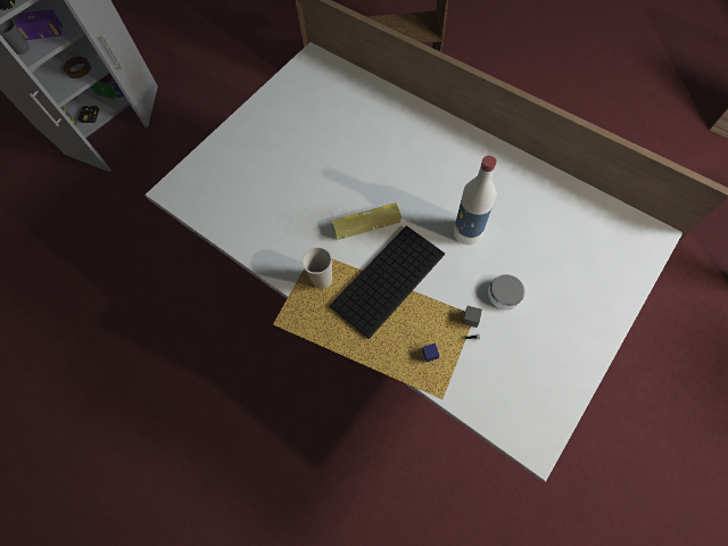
### Give me the depth of the bottle at x=476, y=204. Report lengths in centimetres. Just the number.
112

### In this picture, how far from the camera is the cup at x=316, y=264 in centimetres? Just the number.
124

### the camera and the box at x=366, y=221 more than 280 cm apart? (yes/no)
no

### Which of these is closer to the viewer: point x=431, y=345 or point x=245, y=422?
point x=431, y=345

### Ranking point x=726, y=120 and the can at x=506, y=291 by distance from the camera, which comes out farther?
point x=726, y=120

### How far back from the lens is point x=479, y=221 in centimetres? Just the number.
118

### whats closer to the camera point x=57, y=361 or point x=395, y=262
point x=395, y=262

### Say the depth of point x=325, y=276. Report lengths in centimetres. Just the number.
119

